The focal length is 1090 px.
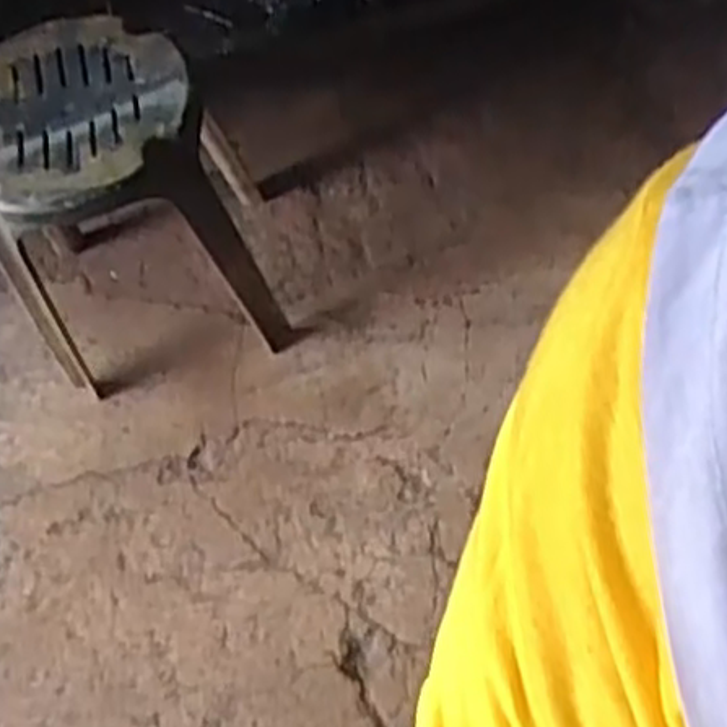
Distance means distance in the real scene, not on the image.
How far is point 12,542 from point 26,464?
11.8cm

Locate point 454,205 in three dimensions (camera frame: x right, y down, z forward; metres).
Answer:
(0.147, -0.252, 1.721)

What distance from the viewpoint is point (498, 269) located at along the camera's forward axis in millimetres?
1644

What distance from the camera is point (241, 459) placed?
1.58m

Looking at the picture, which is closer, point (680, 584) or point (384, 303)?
point (680, 584)

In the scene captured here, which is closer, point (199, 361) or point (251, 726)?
point (251, 726)

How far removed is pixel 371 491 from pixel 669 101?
76.0 centimetres

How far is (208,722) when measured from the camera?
1403mm

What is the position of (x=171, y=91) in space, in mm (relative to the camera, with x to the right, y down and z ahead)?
(-232, -335, 1363)

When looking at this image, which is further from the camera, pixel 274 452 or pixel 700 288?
pixel 274 452

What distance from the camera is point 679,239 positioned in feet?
0.65

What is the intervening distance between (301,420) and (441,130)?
1.871 feet

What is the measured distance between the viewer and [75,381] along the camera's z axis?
162.7 centimetres

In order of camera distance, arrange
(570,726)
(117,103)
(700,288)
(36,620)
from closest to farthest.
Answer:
(700,288)
(570,726)
(117,103)
(36,620)

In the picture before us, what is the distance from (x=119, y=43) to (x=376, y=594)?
77.5cm

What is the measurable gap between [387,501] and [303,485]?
0.12m

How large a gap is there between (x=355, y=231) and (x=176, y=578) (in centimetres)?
61.1

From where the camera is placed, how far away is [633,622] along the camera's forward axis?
0.22 metres

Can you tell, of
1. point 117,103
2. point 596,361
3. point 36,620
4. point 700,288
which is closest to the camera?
point 700,288

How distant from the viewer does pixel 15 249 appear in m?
1.40

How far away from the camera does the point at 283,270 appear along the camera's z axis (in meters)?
1.73

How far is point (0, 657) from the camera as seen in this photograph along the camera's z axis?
1488mm

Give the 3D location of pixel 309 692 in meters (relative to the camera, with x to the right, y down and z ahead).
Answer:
(-0.065, 0.417, 1.410)
